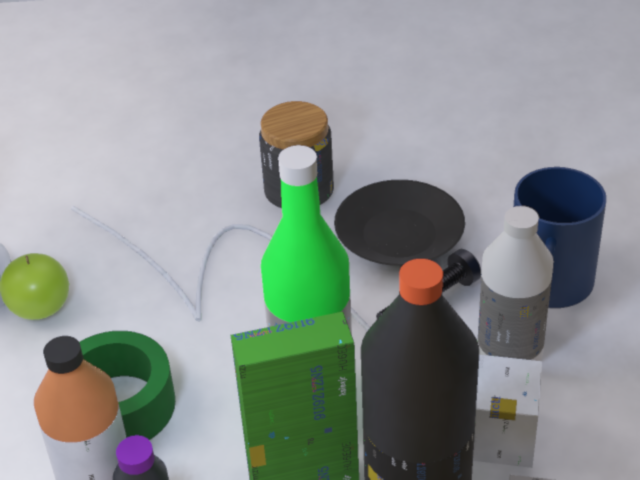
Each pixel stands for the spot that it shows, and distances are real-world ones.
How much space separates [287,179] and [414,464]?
243 mm

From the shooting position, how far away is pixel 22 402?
1.208 m

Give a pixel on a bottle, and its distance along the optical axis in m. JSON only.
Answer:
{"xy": [77, 414], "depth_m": 1.010}

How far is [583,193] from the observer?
1.266 meters

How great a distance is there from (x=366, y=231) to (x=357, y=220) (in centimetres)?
1.7

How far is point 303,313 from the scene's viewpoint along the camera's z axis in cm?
105.3

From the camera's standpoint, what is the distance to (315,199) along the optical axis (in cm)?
100.7

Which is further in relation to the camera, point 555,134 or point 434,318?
point 555,134

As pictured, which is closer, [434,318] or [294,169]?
[434,318]

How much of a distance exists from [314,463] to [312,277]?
167mm

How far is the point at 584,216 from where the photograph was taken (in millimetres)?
1281

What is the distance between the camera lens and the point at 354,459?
1.084 m

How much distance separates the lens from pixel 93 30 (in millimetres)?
1701

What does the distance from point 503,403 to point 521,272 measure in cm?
12.1

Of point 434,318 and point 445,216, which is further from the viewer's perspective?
point 445,216

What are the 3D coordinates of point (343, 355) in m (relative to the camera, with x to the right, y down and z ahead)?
(0.019, 0.092, 0.993)

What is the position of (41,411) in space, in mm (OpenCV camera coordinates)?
(-228, 140, 1018)

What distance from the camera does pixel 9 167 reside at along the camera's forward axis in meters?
1.483
